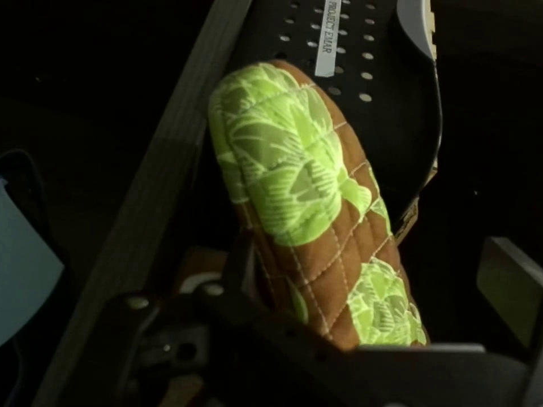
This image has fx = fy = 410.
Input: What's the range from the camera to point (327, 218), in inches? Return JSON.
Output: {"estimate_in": 6.3}
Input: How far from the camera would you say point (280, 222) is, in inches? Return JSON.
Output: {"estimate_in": 6.0}
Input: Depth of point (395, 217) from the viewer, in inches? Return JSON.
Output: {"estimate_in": 9.5}
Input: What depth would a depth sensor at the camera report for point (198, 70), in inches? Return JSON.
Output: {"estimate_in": 10.4}
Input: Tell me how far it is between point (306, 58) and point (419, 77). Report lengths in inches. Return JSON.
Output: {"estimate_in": 2.9}
